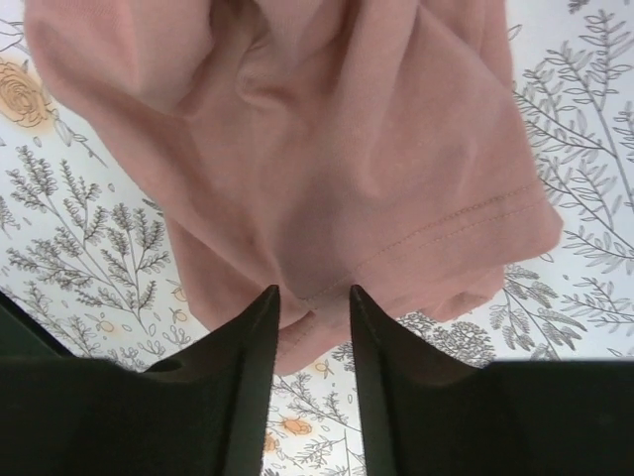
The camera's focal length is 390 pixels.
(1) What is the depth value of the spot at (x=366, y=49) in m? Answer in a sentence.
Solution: The photo places the spot at (x=366, y=49) at a depth of 0.102 m.
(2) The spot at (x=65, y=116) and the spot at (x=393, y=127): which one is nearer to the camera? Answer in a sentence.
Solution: From the camera's viewpoint, the closer of the spot at (x=65, y=116) and the spot at (x=393, y=127) is the spot at (x=393, y=127).
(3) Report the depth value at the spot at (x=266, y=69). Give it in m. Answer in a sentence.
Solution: From the lens, the spot at (x=266, y=69) is about 0.114 m away.
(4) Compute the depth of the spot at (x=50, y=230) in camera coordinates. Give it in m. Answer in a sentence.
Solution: From where the picture was taken, the spot at (x=50, y=230) is about 0.207 m away.
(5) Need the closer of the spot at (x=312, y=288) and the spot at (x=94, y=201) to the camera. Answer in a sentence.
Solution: In the comparison between the spot at (x=312, y=288) and the spot at (x=94, y=201), the closer to the camera is the spot at (x=312, y=288).
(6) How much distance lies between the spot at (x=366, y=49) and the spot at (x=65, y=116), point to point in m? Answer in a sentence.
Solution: From the spot at (x=366, y=49) to the spot at (x=65, y=116) it is 0.142 m.
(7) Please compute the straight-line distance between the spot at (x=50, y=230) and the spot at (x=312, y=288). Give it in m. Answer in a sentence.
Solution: The actual distance between the spot at (x=50, y=230) and the spot at (x=312, y=288) is close to 0.155 m.
